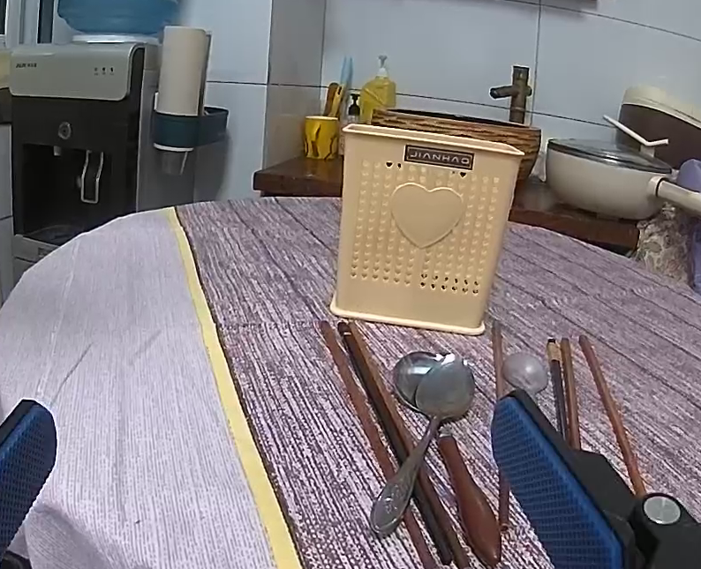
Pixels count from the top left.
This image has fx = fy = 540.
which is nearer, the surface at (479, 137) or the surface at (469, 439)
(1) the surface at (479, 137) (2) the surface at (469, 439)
(2)
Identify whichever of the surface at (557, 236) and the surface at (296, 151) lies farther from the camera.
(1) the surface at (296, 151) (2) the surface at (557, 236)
(1)
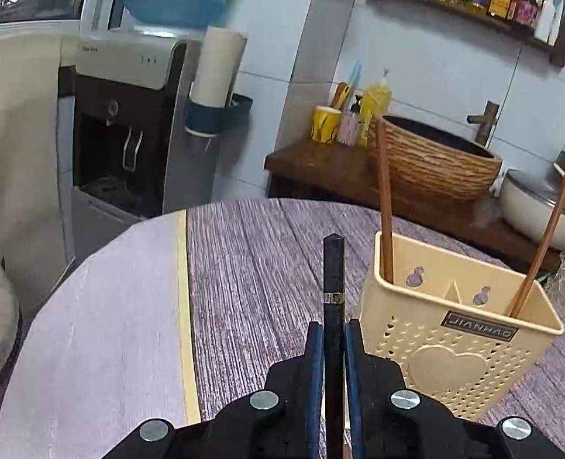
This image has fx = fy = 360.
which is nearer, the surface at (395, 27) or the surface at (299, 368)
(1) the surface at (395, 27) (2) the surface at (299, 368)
(2)
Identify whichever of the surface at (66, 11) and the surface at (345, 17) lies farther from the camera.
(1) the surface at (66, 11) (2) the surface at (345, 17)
(2)
